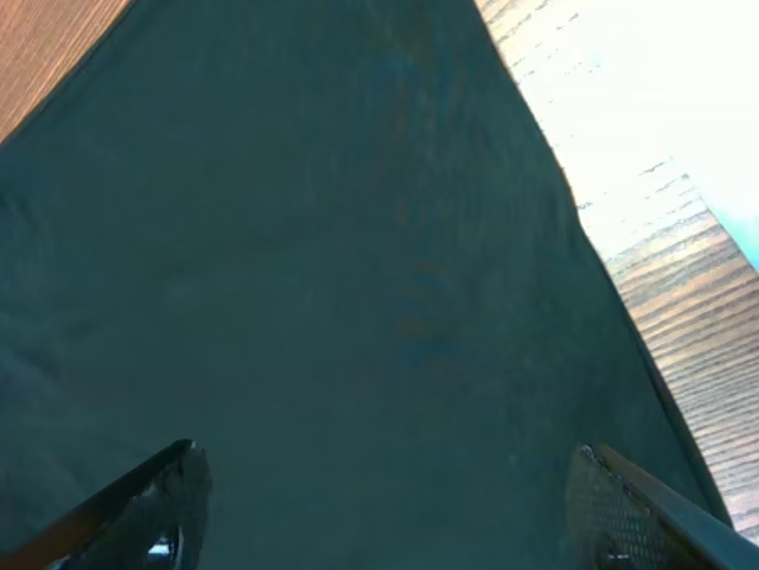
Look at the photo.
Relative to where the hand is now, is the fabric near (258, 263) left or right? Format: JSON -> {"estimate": "left"}
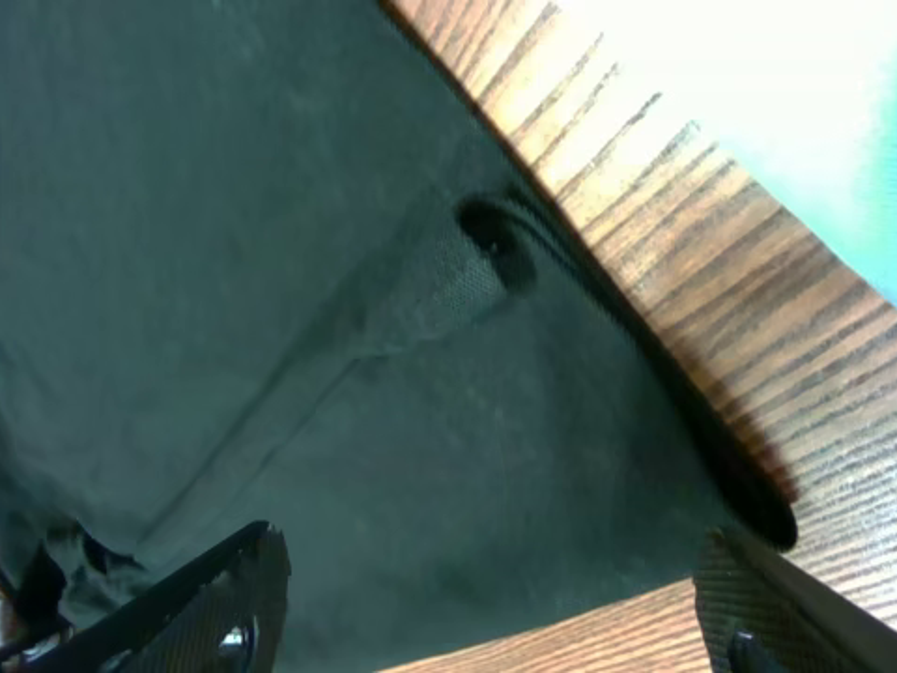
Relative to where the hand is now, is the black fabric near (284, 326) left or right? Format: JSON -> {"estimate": "left"}
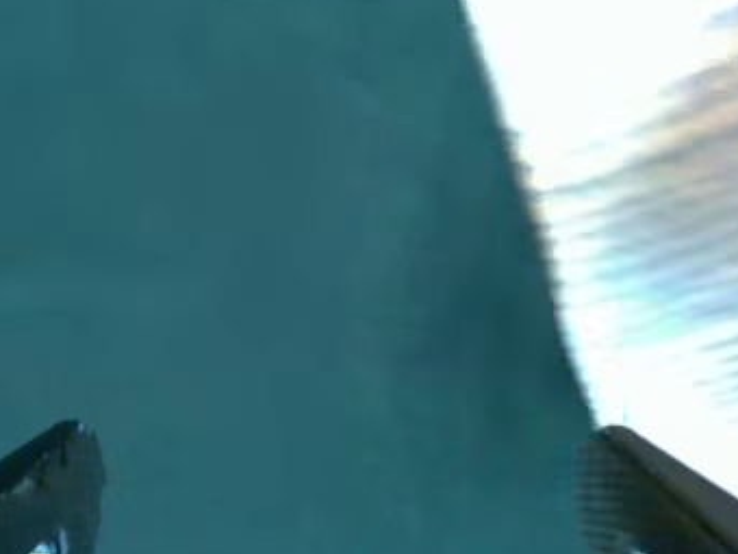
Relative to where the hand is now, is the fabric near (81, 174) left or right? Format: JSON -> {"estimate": "left"}
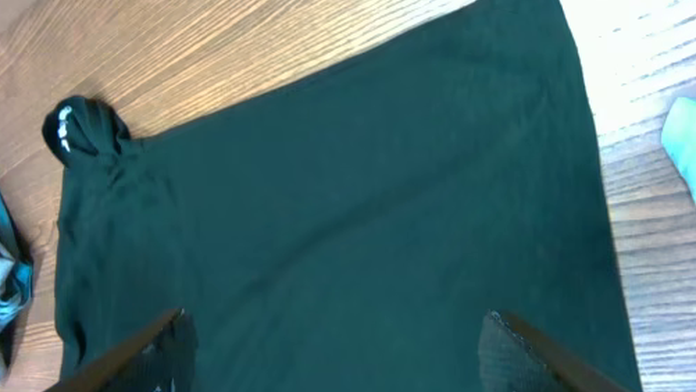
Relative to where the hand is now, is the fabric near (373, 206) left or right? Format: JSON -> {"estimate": "right"}
